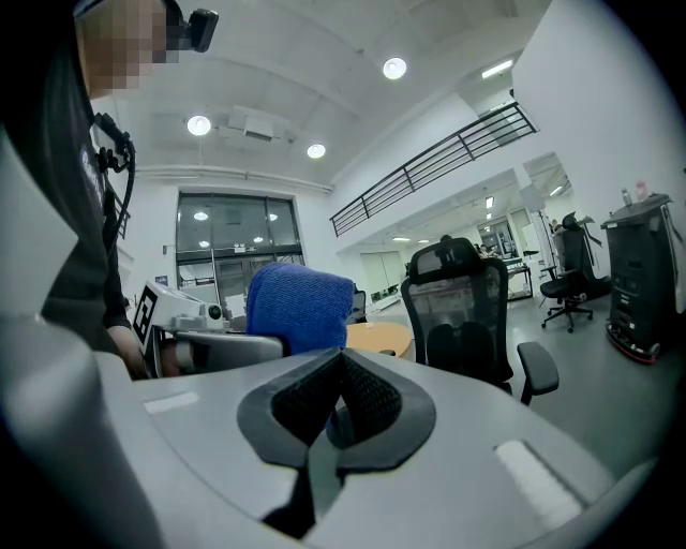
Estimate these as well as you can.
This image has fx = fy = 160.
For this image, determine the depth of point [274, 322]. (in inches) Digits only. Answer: 4.3
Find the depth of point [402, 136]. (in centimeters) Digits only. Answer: 347.1
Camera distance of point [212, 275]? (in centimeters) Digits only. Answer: 339.4
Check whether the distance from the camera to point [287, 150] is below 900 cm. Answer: Yes
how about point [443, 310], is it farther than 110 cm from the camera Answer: No
